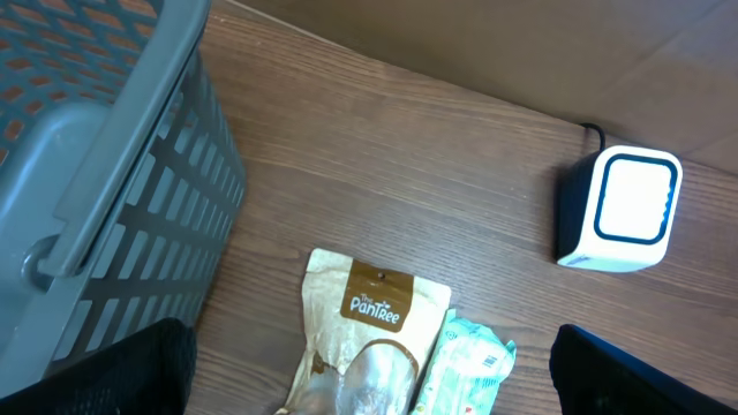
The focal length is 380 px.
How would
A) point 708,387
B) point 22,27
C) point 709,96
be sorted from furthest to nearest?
point 708,387 > point 709,96 > point 22,27

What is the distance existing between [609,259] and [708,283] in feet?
0.553

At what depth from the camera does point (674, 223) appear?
1.443ft

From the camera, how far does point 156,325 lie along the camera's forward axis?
8.6 cm

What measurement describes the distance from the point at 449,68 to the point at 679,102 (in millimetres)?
240

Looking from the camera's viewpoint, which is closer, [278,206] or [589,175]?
[589,175]

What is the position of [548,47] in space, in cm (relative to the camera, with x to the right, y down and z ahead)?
(17.8, -16.1, 37.2)

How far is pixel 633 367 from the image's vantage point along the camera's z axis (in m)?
0.070

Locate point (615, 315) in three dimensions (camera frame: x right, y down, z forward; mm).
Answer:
(272, 119, 413)

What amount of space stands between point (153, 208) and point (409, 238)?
0.878 feet

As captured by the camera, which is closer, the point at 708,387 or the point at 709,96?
the point at 709,96

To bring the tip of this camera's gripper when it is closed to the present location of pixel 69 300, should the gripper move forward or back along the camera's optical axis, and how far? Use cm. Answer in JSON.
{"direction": "forward", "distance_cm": 5.4}

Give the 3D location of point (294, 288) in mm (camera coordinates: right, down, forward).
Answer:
(-80, 85, 399)

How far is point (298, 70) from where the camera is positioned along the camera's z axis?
0.455m

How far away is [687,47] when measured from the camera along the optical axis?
0.322 m

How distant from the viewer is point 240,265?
401 millimetres

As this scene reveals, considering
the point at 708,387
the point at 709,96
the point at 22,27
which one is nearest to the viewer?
the point at 22,27

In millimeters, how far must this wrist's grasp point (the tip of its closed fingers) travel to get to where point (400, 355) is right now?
297

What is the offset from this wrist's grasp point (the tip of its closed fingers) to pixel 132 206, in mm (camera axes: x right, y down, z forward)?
(-118, -35, 91)

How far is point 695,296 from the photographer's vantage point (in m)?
0.422

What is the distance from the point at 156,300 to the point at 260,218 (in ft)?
0.560

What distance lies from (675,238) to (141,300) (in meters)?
0.541

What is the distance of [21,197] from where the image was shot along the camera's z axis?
1.258 ft

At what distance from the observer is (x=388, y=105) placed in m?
0.452

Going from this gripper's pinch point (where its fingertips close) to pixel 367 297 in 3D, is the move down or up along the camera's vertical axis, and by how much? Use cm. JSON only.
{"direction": "down", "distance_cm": 5.4}

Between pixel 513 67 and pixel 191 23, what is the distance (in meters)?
0.351

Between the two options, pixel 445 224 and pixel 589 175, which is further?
pixel 445 224
